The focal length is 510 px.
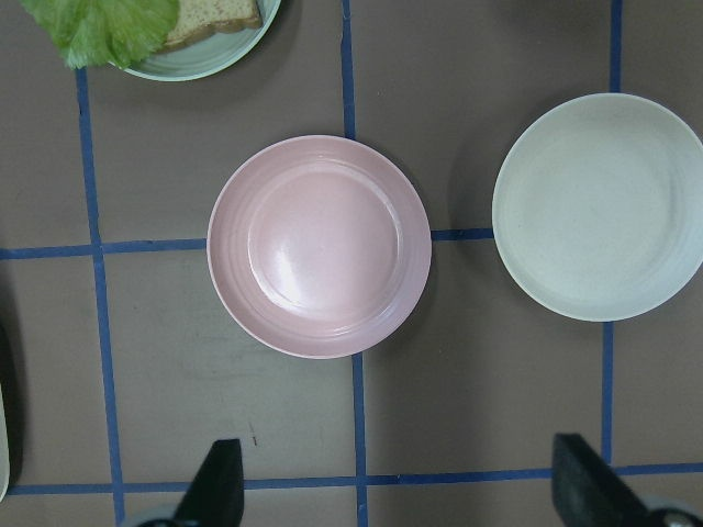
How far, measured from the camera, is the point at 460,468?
19.85 inches

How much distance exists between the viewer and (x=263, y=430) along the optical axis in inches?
19.75

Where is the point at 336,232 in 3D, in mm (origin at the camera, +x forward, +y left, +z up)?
(478, 17, 31)

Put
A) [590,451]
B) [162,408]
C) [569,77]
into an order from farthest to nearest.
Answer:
[162,408] → [569,77] → [590,451]

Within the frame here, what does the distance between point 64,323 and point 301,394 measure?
0.24 metres

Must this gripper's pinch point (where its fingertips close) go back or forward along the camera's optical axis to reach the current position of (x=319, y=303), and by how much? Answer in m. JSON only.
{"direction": "forward", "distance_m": 0.324}

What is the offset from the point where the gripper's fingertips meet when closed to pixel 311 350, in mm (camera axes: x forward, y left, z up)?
(323, 53, -23)

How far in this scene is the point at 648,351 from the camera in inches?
19.33

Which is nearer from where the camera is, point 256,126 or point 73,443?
point 256,126

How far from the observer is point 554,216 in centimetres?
47.0

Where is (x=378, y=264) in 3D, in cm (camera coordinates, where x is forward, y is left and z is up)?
(48.1, -2.3, 0.1)

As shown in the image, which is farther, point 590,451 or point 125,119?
point 125,119

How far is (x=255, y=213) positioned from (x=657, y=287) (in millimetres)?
375

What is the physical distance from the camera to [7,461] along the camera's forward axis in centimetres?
48.9

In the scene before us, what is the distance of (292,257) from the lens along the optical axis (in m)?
0.48

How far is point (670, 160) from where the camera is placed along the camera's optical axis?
45.8 cm

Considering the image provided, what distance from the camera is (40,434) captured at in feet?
1.65

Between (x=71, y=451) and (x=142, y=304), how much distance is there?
0.17 metres

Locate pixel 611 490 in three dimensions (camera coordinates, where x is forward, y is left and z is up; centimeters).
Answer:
(11.6, -5.9, -5.1)

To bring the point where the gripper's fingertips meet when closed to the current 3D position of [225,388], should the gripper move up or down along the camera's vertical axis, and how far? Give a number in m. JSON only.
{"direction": "down", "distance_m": 0.062}

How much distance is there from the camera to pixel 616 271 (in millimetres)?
474

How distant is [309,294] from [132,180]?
19.7 cm

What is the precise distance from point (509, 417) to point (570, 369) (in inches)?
2.98

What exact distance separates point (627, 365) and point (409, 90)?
0.34m

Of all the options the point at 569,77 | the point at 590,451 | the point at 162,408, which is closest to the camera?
the point at 590,451

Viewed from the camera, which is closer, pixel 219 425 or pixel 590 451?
pixel 590 451

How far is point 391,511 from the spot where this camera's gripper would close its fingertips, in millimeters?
397
